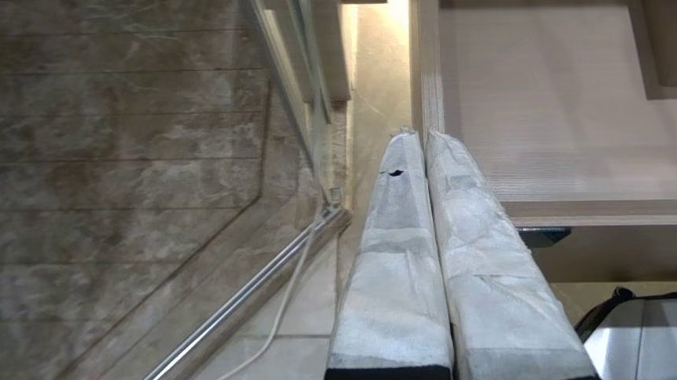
Which of the floor located at (225,363) and point (527,159) is at the front, depth-wise?

That would be point (527,159).

the depth at point (325,229)?

66.2 centimetres.

Estimate how far the floor located at (225,363) lies from point (58,141) in the physical scene.

Somewhere around 38.9 centimetres.

How far into the scene is point (655,156), counting from the camera?

Its depth is about 45.9 centimetres.

ok so point (16,130) and point (651,121), which one is further away from the camera in this shot

Point (16,130) is more distant.

Estimate how far from the lens point (58,141) is.

That's 73.5 centimetres.

Find the distance between point (159,80) and the camera.

76.0 centimetres, roughly.

